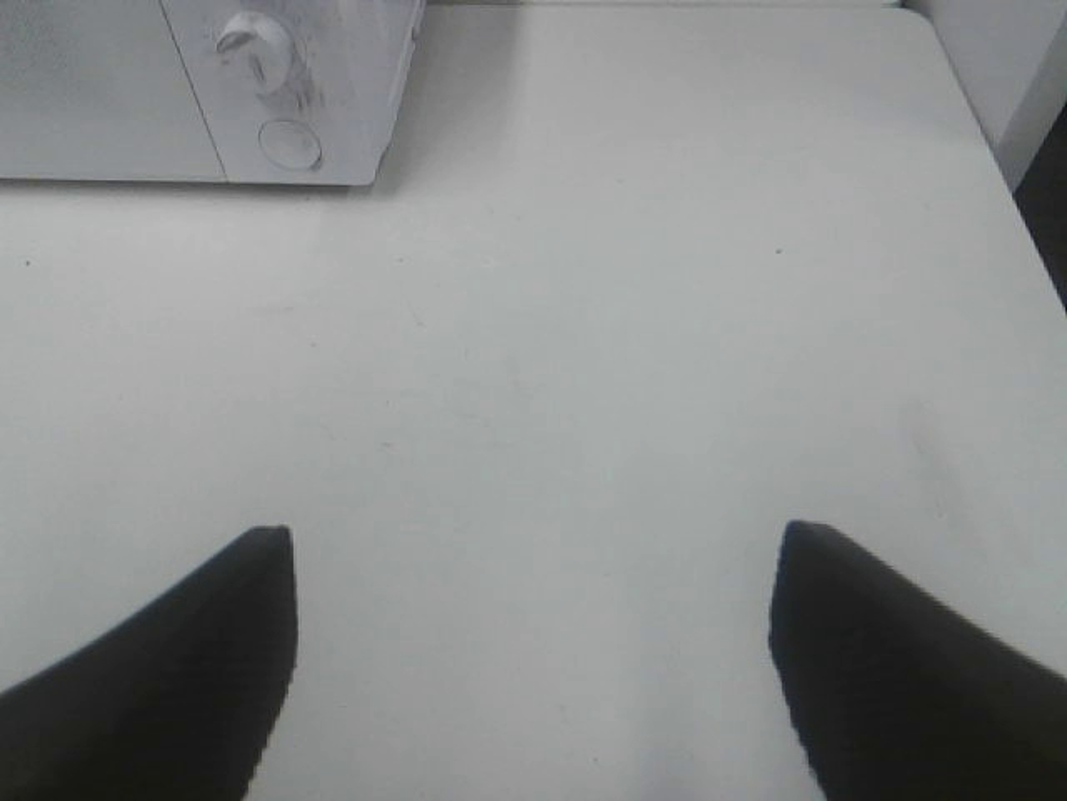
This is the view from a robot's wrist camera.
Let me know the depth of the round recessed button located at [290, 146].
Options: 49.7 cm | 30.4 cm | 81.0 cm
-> 49.7 cm
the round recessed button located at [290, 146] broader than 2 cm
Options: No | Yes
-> Yes
